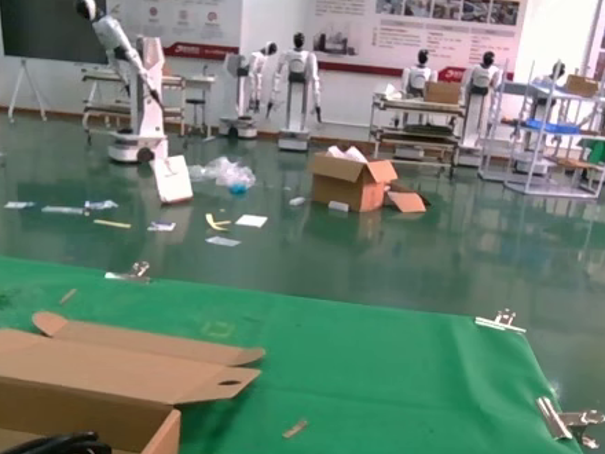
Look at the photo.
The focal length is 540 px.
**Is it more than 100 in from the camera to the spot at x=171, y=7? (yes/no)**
Yes.

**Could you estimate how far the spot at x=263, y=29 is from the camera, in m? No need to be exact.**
7.01 m from the camera.

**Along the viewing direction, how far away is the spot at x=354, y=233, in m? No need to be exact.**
3.98 m, roughly.

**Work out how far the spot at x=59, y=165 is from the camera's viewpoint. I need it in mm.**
Maybe 5314 mm.

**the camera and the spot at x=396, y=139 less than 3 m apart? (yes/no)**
No.

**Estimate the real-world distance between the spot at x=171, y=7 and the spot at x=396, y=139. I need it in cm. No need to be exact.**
About 329 cm.

